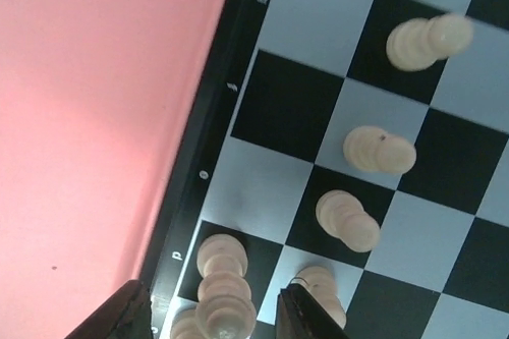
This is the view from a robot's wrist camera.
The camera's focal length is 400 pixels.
I need the distance from the fingertips to the board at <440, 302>. -> 4.1in
For the TCP to reach the pawn at <342, 218>, what translation is needed in the TCP frame? -> Right: 1.5in; up: 0.1in; forward: 1.4in
